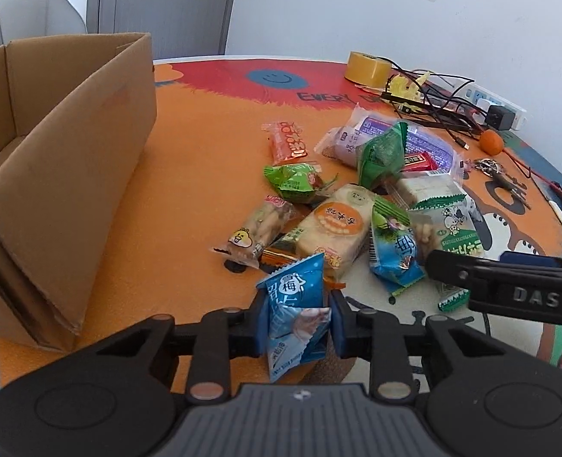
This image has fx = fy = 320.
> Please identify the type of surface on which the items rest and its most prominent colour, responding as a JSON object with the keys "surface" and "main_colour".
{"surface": "table", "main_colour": "orange"}
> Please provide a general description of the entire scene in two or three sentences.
A black gripper is positioned above a colourful, patterned table bearing a group of small wrapped packets in various colours. An open cardboard box stands on the left side. Towards the back right, there are tangled dark cables, a yellow roll of tape and a small round orange object.
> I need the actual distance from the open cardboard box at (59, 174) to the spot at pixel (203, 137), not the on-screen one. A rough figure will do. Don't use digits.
eight inches
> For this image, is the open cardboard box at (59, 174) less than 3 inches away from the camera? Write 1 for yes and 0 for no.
0
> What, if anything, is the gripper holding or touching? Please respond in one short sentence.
The gripper is holding a small blue and white packet between its black fingers.
